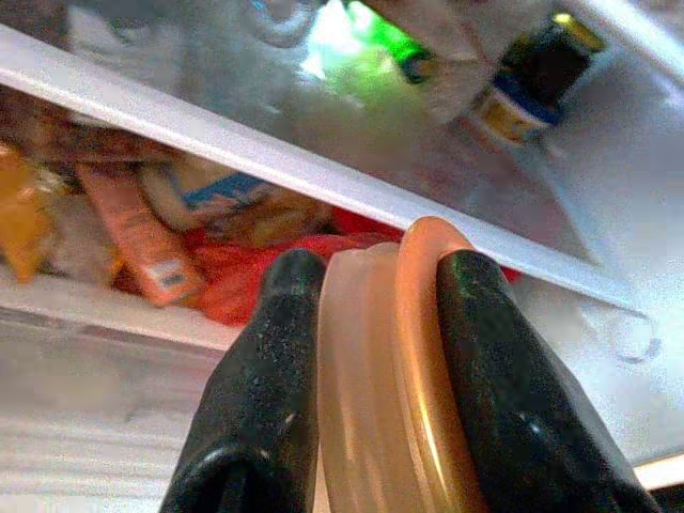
How far is the point at (x=144, y=56) from where the picture was taken? Answer in metres. 0.308
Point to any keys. no keys in view
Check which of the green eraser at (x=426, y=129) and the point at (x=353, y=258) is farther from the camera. no green eraser visible
Depth comparison between the point at (x=418, y=76) and the orange lid at (x=401, y=374): which is farther? point at (x=418, y=76)
